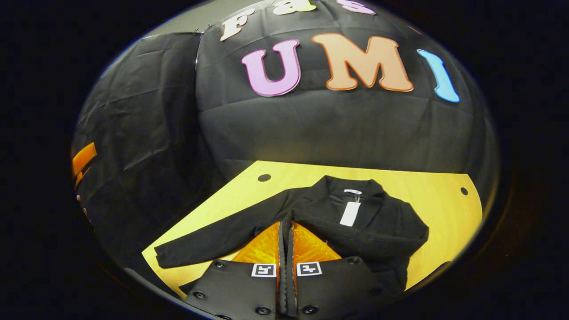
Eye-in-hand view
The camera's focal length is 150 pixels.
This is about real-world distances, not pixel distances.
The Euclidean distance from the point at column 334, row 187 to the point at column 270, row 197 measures 20.2 centimeters.
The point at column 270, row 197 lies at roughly 43.8 centimeters from the camera.
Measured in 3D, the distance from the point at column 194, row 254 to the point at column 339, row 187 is 46.0 centimeters.
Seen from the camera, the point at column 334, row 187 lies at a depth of 44.1 centimeters.
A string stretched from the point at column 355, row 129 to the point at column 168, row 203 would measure 102.2 centimeters.
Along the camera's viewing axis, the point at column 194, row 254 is 24.5 centimeters out.
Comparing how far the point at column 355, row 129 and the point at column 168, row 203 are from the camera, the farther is the point at column 168, row 203.
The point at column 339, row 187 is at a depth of 43.2 centimeters.
